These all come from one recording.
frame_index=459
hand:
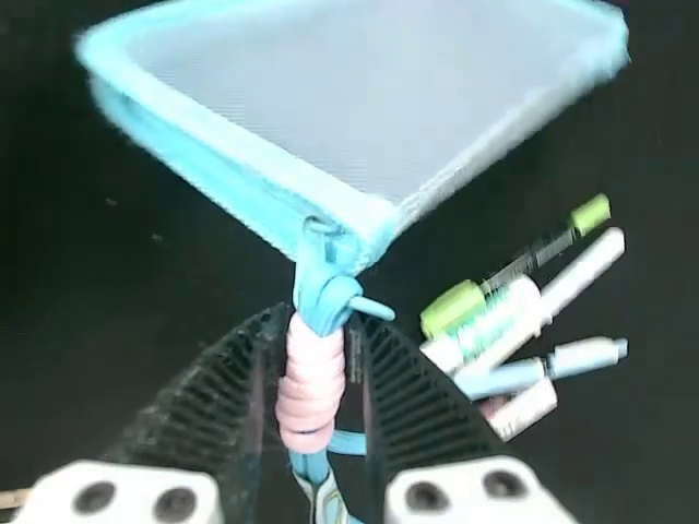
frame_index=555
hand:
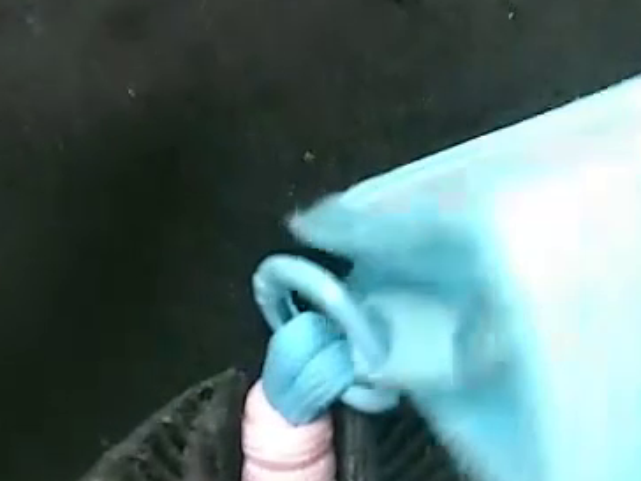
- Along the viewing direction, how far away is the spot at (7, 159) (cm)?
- 15.9 cm.
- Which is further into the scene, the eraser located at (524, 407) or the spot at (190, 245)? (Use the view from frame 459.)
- The eraser located at (524, 407).
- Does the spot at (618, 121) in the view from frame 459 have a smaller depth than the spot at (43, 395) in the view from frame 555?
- No.
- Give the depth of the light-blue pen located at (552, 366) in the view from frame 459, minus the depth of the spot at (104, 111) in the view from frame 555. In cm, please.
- 14.5 cm.
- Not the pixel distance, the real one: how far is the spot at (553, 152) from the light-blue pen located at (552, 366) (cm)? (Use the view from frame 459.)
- 13.2 cm.
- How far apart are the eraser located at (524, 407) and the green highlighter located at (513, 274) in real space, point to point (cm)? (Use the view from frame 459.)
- 8.4 cm.
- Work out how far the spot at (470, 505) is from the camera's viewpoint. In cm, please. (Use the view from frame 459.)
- 7.3 cm.
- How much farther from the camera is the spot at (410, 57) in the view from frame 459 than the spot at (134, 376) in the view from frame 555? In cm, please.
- 8.8 cm.
